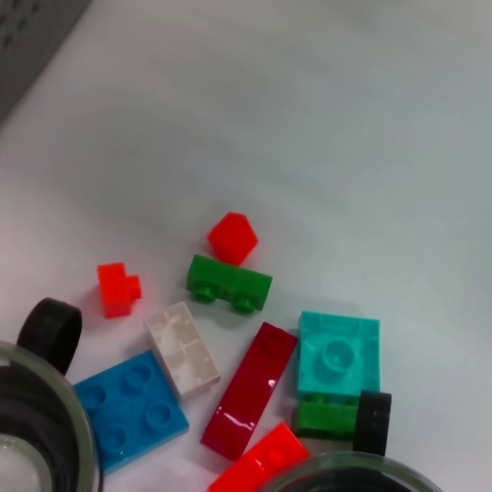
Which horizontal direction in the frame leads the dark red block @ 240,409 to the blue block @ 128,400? left
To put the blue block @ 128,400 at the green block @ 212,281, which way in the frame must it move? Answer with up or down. up
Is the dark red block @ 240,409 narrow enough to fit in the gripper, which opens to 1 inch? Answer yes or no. yes
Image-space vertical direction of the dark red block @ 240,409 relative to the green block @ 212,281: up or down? down
